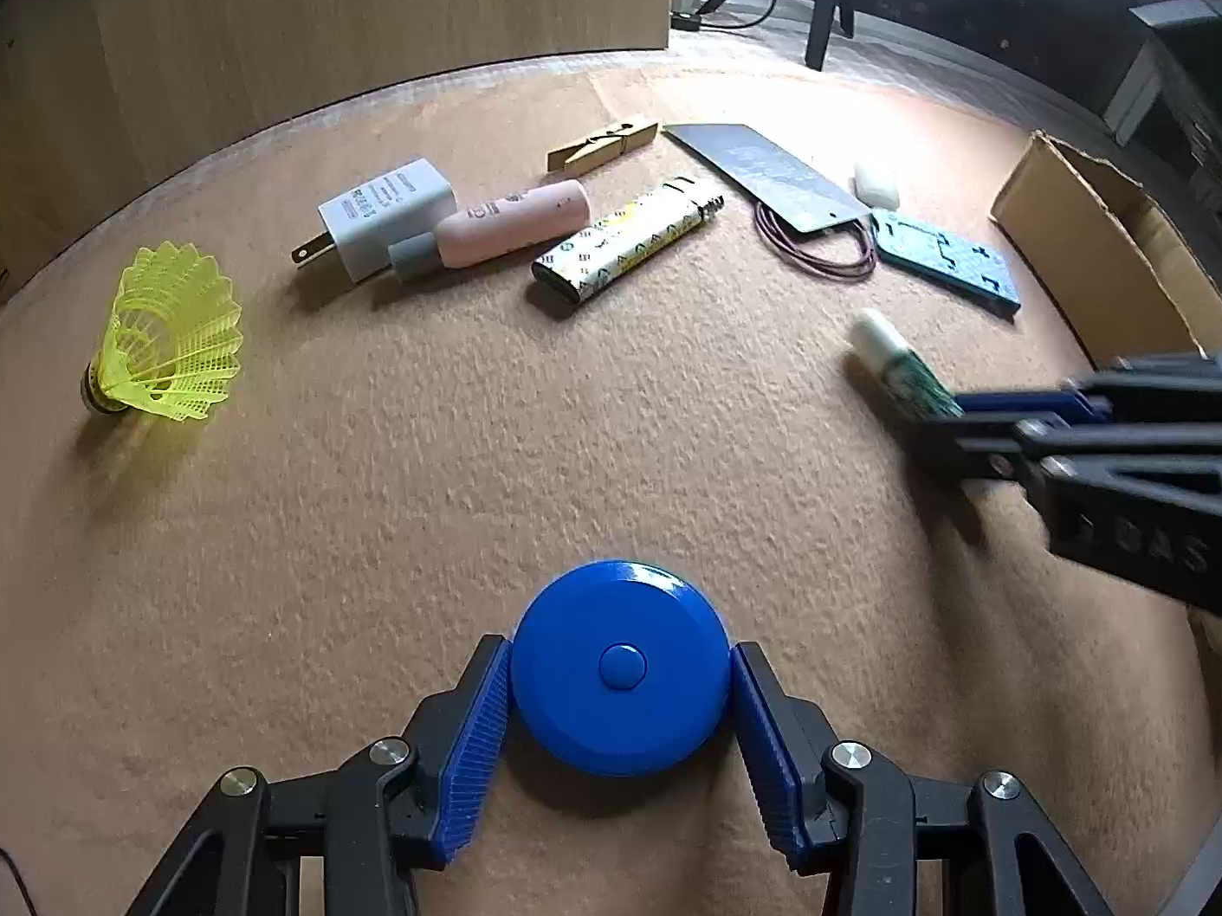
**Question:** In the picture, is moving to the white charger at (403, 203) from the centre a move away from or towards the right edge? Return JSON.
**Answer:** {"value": "away from"}

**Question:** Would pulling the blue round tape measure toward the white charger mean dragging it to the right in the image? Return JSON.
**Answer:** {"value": "no"}

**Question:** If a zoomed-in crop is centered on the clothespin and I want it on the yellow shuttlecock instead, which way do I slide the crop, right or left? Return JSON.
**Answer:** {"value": "left"}

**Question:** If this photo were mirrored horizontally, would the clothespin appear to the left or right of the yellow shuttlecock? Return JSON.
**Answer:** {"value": "left"}

